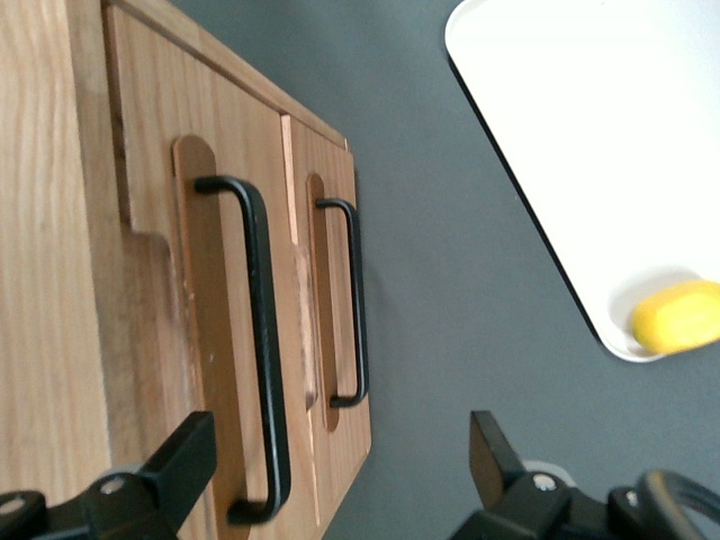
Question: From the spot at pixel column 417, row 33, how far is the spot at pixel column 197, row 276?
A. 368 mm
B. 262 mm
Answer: A

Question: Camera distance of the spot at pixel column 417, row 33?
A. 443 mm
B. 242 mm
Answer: A

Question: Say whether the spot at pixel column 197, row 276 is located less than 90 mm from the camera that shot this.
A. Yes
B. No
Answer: B

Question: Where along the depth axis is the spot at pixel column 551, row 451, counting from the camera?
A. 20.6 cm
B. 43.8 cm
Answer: B

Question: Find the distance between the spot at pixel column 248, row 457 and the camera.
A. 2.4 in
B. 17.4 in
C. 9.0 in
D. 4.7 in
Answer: C

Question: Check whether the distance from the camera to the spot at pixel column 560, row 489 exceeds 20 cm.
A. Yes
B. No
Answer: B

